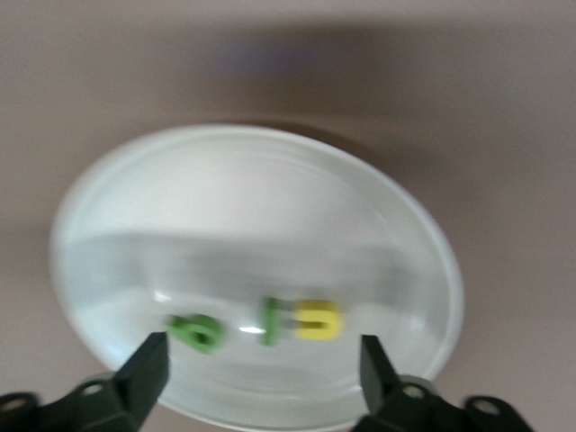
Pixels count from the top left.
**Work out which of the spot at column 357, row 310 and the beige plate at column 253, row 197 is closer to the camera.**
the beige plate at column 253, row 197

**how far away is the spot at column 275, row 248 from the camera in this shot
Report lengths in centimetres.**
roughly 18.0 cm

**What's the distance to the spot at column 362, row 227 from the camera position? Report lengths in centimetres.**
roughly 16.7 cm

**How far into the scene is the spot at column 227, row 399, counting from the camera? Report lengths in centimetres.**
roughly 22.7 cm

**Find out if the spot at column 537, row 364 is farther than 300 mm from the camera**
no

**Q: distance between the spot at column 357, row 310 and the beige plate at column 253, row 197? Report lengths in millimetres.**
roughly 86 mm

